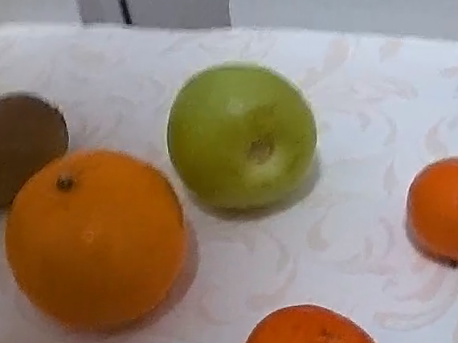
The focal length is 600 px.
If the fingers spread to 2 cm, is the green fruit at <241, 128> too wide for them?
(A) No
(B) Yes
B
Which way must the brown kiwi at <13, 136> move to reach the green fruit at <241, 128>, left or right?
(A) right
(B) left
A
